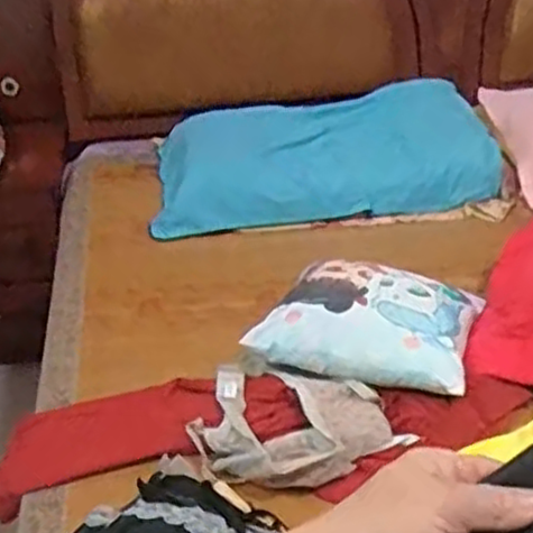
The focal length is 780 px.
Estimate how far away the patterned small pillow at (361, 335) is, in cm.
114.6
